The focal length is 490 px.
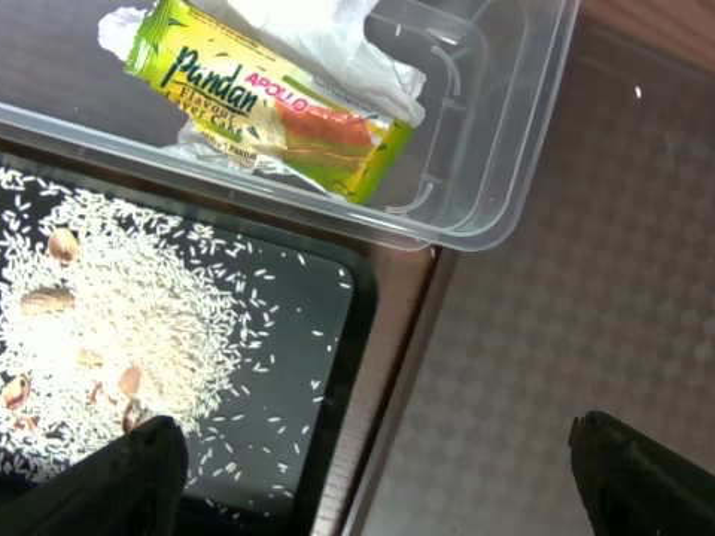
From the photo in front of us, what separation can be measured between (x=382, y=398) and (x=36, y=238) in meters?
0.217

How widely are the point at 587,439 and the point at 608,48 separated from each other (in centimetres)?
29.2

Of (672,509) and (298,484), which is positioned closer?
(672,509)

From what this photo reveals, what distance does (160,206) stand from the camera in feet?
0.912

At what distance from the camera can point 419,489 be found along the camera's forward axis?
0.299 metres

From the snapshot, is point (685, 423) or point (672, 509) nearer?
point (672, 509)

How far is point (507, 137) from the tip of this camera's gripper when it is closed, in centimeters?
15.3

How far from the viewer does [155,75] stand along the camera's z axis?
23.1 centimetres

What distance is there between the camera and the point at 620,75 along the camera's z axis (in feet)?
0.980

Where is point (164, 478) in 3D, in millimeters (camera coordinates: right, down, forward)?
(-38, 42, 97)

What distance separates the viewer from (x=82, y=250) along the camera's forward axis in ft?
0.904

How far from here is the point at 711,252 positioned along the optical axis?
309mm

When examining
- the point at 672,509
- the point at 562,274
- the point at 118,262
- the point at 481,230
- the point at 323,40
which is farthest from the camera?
the point at 562,274

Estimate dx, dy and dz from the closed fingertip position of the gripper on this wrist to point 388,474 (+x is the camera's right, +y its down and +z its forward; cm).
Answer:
(1.6, 9.3, 20.1)

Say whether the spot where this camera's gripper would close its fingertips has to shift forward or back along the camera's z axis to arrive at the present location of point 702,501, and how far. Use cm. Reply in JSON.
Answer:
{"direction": "back", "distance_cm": 3.5}

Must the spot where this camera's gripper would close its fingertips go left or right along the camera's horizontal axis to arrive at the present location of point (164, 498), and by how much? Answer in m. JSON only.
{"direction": "left", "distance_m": 0.041}

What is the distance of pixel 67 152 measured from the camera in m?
0.272

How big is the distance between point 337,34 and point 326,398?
0.204 metres

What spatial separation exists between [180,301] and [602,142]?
10.84 inches

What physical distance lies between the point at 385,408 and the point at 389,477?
0.143ft

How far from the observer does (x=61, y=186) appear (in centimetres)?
27.3

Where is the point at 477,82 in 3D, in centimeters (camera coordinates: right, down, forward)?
(7.1, -10.9, 28.3)

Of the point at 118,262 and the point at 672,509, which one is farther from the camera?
the point at 118,262

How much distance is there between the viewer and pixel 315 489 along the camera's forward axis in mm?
292

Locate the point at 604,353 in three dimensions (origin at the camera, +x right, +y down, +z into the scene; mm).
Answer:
(160, 55, 306)

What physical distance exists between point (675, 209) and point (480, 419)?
186 millimetres

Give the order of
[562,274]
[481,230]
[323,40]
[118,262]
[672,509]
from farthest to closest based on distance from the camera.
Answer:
[562,274]
[118,262]
[323,40]
[481,230]
[672,509]
